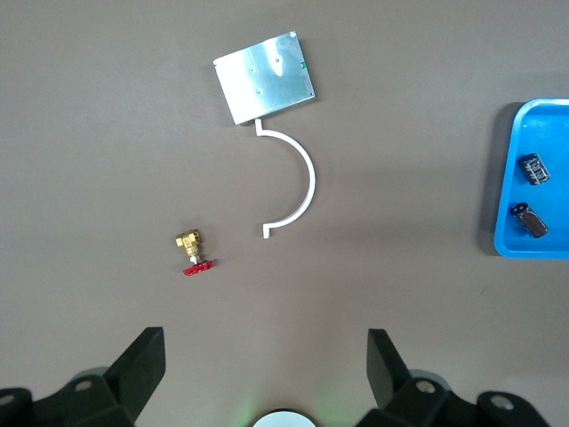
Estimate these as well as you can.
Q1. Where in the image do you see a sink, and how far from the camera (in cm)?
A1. No sink in this image.

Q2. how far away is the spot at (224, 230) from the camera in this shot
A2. About 61.4 cm.

